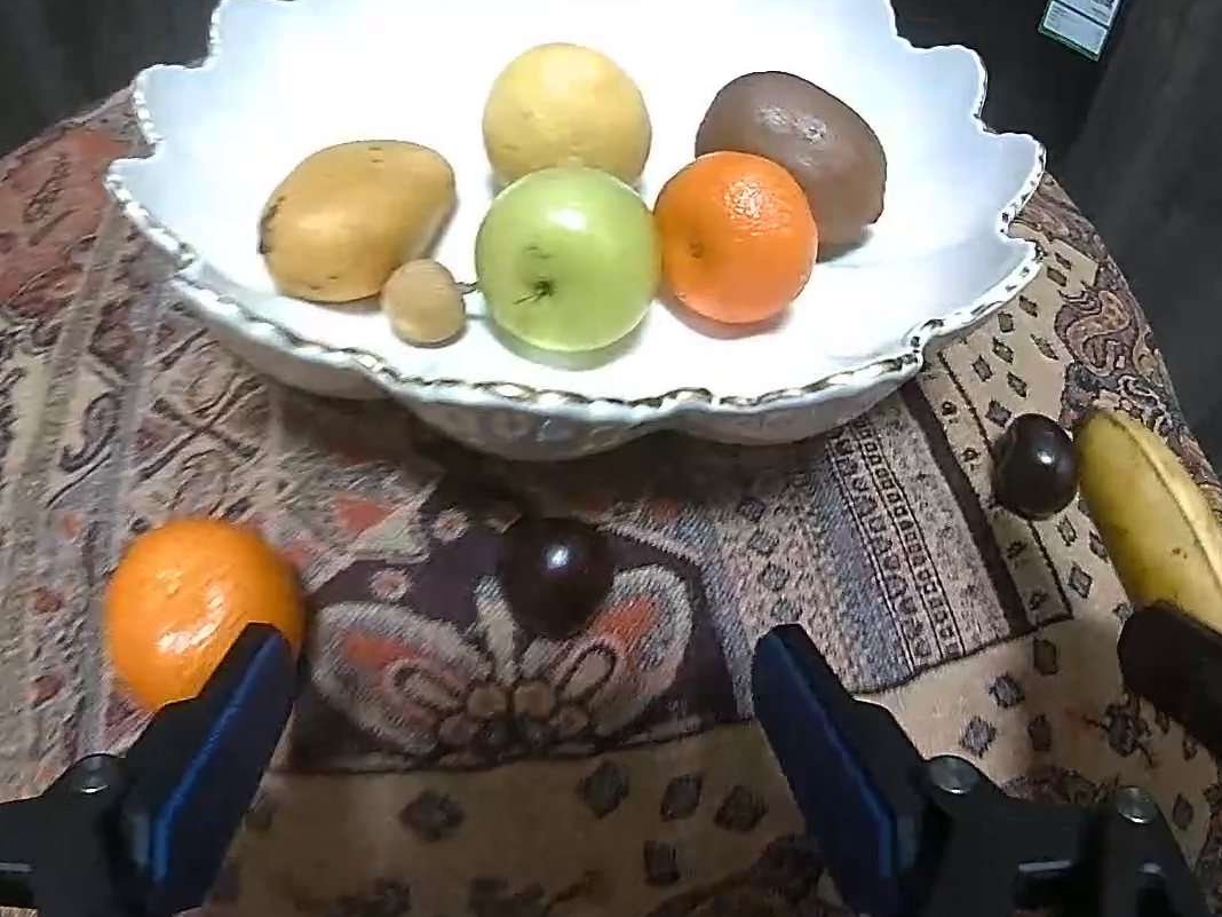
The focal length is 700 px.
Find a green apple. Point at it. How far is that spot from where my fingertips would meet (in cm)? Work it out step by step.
Where the fingertips would meet: at (520, 630), depth: about 13.1 cm
Green apple: at (565, 254), depth: about 16.2 cm
Ahead = object depth - fingertip depth = 16.2 - 13.1 = 3.1 cm
Right of the fingertips: about 1.1 cm
Down from the fingertips: about -8.0 cm
Straight-line distance = sqrt(ahead^2 + right^2 + down^2) = sqrt(3.1^2 + 1.1^2 + (-8.0)^2) = 8.6 cm
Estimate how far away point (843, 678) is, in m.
0.15
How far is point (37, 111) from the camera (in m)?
0.36
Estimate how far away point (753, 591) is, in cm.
16.1
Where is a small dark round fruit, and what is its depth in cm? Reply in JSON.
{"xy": [1036, 456], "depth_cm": 15.6}
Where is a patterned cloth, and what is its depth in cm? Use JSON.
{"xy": [521, 900], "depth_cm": 12.3}
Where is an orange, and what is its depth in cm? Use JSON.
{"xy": [190, 579], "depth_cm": 12.9}
